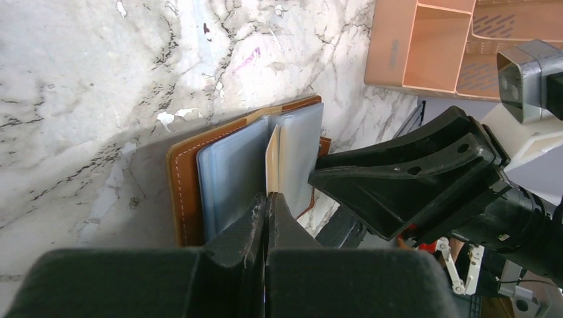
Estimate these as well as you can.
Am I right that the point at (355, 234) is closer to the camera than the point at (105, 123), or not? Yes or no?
No

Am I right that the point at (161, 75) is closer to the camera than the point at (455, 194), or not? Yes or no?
Yes

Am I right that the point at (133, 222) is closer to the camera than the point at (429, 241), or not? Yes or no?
Yes

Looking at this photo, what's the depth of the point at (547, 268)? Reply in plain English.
The point at (547, 268) sits about 0.202 metres away.

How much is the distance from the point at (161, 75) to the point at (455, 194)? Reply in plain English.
It comes to 0.195 metres.

